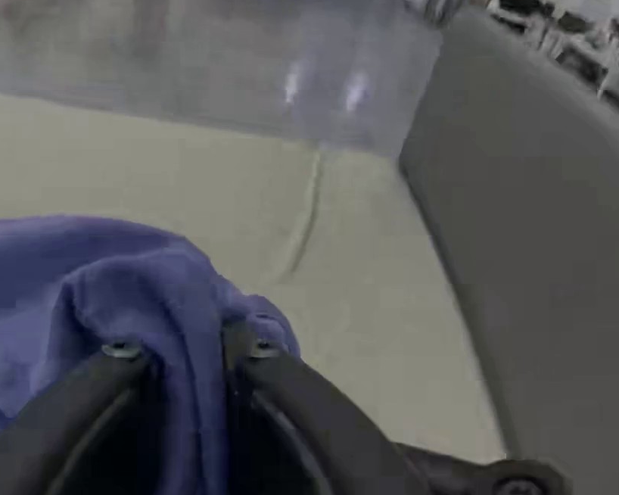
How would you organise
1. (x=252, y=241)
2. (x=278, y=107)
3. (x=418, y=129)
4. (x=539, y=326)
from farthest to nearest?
(x=278, y=107) > (x=418, y=129) > (x=252, y=241) > (x=539, y=326)

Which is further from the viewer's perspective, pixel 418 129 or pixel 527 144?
pixel 418 129

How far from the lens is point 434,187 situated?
43.29 inches

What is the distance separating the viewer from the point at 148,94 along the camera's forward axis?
2.171 meters

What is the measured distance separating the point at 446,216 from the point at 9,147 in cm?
109.9

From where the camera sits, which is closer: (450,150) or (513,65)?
(513,65)

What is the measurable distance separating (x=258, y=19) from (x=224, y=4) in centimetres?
46.7

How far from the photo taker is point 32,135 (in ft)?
2.982

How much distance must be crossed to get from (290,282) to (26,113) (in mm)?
856

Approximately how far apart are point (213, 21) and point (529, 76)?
10.857 ft

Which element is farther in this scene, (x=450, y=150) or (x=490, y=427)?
(x=450, y=150)

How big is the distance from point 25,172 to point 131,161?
10.37 inches

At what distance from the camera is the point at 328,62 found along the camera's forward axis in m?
3.284

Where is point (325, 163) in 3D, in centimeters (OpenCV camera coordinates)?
(4.7, -23.5, 121.3)

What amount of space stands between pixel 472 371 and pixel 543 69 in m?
0.589

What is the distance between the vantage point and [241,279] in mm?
832

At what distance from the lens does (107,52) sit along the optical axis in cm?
240.3

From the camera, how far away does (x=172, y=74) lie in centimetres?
242.4

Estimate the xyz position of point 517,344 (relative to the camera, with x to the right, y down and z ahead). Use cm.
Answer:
(39.6, 19.4, 76.7)

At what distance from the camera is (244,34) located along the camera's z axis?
3.288m

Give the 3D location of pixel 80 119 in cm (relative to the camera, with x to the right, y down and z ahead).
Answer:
(-62.1, -33.6, 101.8)

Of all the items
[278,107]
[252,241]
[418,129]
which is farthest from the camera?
[278,107]

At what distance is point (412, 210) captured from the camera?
116.4cm
